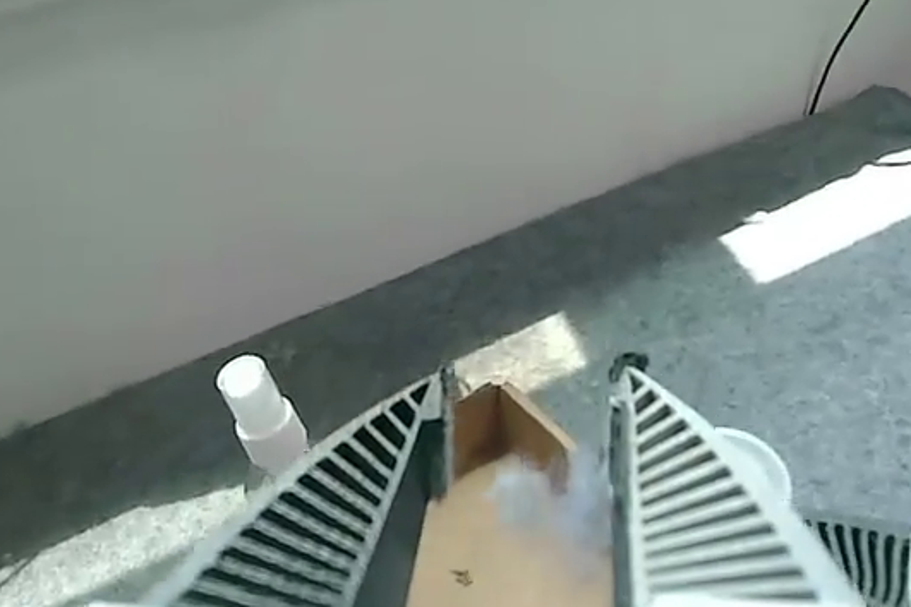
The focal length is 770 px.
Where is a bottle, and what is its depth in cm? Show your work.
Location: (271, 434)
Opposite edges: (233, 427), (294, 409)
Apparent span = sqrt((294 - 233)^2 + (427 - 409)^2) = 64 px
Physical span: about 2.2 cm
Distance = focal length * physical span / apparent span = 770 * 2.2 / 64 = 26.5 cm
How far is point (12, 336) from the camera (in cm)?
43.4
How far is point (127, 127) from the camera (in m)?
0.409
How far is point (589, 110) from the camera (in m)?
0.562
